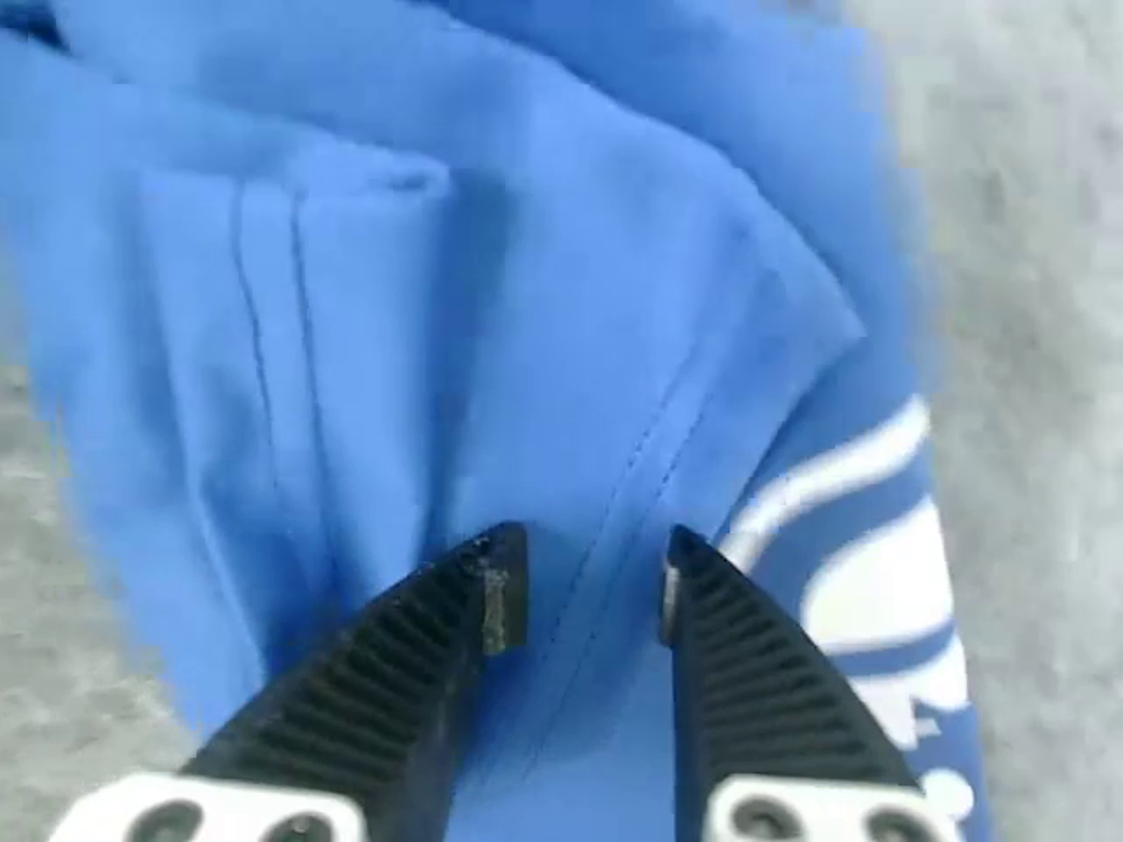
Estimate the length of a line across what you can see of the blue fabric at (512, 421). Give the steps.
Actual size ≈ 13.3 cm
Endpoints: (62, 421), (927, 421)
Size in the image = 927 − 62 = 865 px
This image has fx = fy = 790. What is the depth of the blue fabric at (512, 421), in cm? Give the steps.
Distance = focal length × actual size ÷ size in the image = 790 × 13.3 ÷ 865 = 12.1 cm
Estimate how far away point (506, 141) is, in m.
0.11
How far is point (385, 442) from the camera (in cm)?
12.0
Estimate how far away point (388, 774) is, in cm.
8.1
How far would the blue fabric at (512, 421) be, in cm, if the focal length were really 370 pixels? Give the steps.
Distance = focal length × actual size ÷ size in the image = 370 × 13.3 ÷ 865 = 5.7 cm
